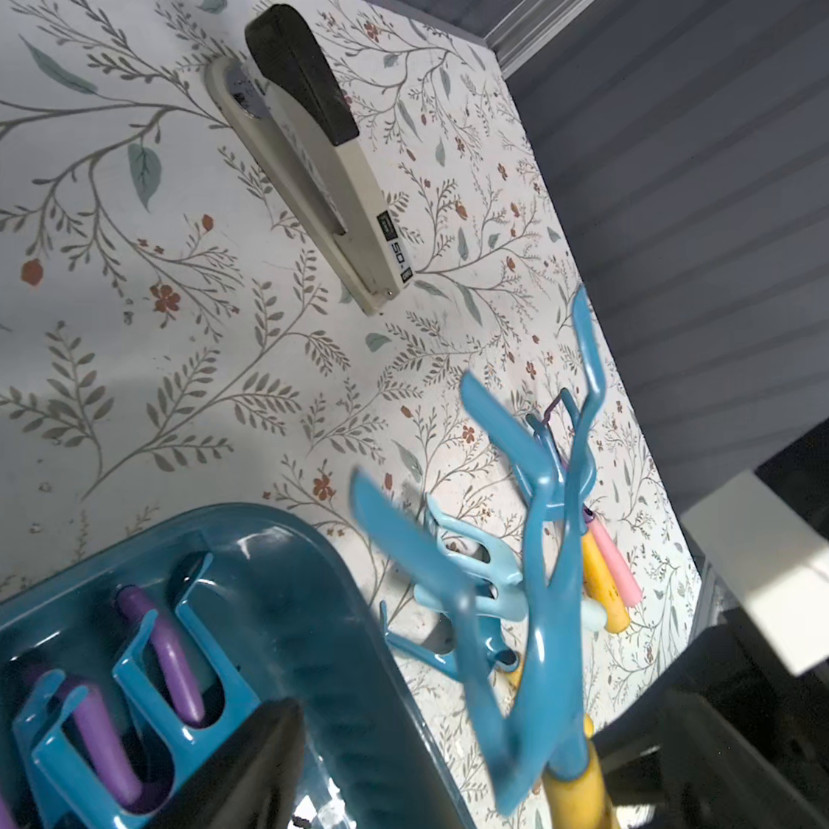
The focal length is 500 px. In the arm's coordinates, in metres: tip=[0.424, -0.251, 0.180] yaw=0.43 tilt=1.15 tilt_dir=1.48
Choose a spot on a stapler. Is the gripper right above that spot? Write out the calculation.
Stapler: at (320, 168)
Spot straight below the gripper: (180, 707)
Error right in the picture ≈ 0.003 m
Error up in the picture ≈ 0.256 m
Picture right, in the arm's axes = (cos(yaw), sin(yaw)) = (cos(0.43), sin(0.43)) = (0.909, 0.417)
Picture up, in the arm's axes = (-sin(yaw), cos(yaw)) = (-0.417, 0.909)
Move = error right · picture right + error up · picture up = 0.003 · (0.909, 0.417) + 0.256 · (-0.417, 0.909) = (-0.104, 0.234) m
New position = tip + move = (0.424, -0.251) + (-0.104, 0.234) = (0.320, -0.017) m
Distance to move = √((-0.104)² + 0.234²) = 0.256 m
Lined up (within 0.02 m)? 0.256 ≥ 0.02, so no
